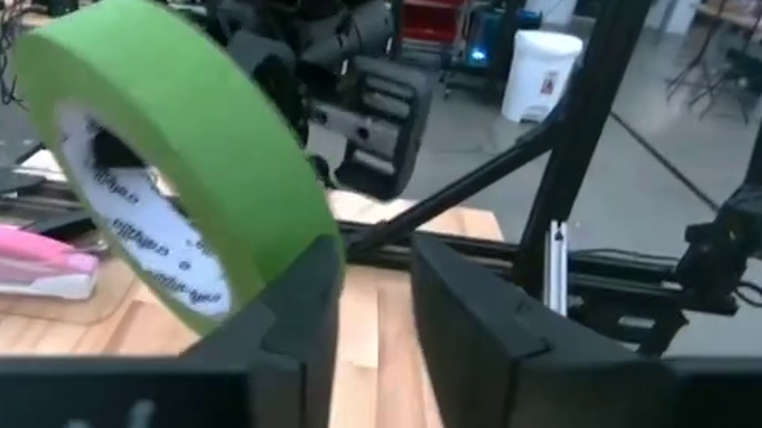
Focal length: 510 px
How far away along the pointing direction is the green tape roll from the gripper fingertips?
0.014 m.
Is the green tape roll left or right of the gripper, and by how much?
0.056 m left.
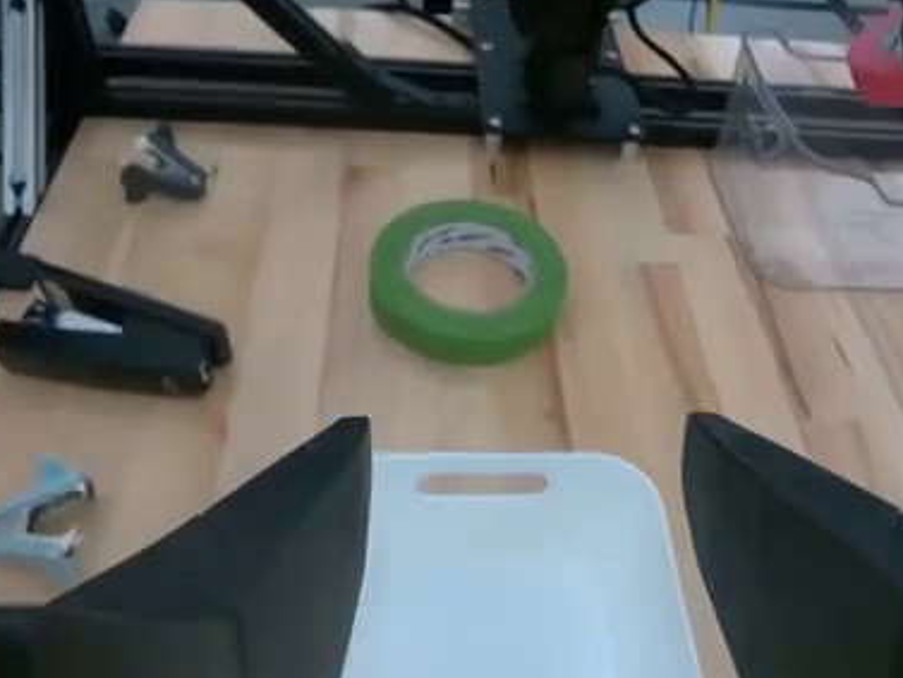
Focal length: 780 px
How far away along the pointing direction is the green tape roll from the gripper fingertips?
0.315 m.
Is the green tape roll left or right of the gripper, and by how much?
0.015 m left.
